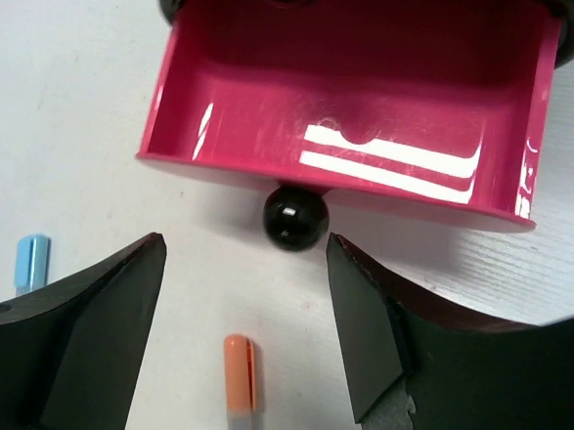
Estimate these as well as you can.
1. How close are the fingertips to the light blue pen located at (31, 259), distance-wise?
25.8 centimetres
